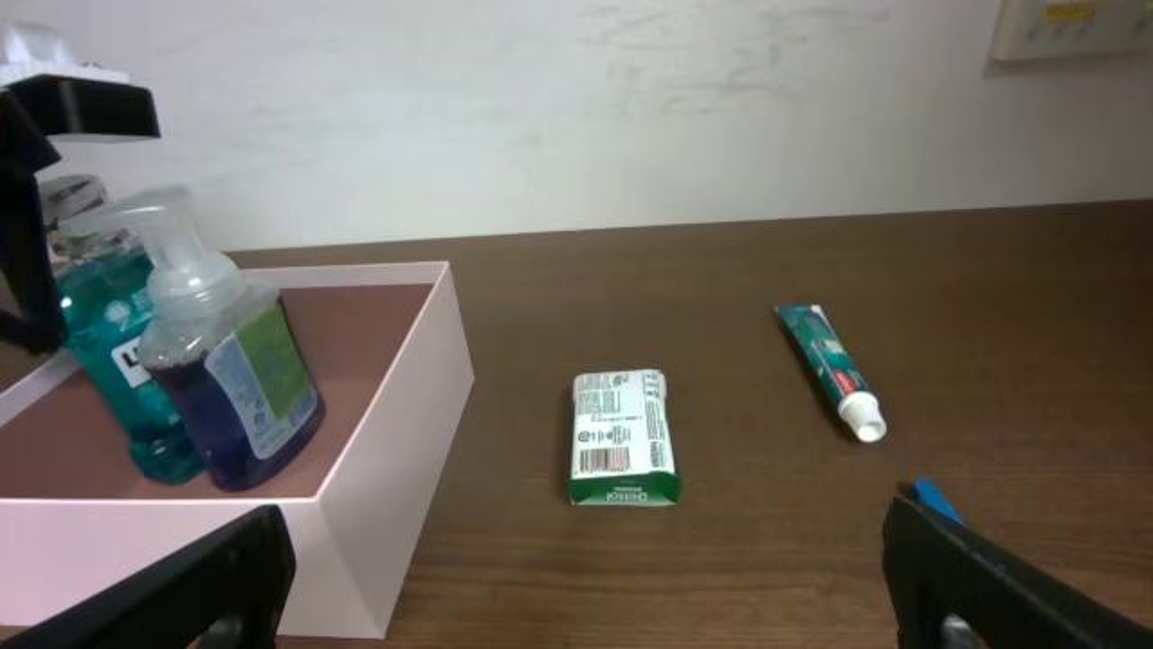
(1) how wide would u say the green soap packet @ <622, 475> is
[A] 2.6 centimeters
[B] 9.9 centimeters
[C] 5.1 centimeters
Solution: [C] 5.1 centimeters
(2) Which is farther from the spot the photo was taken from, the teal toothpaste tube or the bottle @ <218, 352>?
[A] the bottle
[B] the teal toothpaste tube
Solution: [B] the teal toothpaste tube
